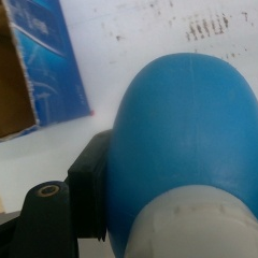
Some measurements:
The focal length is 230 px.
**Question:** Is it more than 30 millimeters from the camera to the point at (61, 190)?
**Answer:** Yes.

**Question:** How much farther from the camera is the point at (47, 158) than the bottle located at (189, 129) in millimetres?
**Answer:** I'd say 376 millimeters.

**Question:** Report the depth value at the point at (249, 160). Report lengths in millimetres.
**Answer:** I'd estimate 69 millimeters.

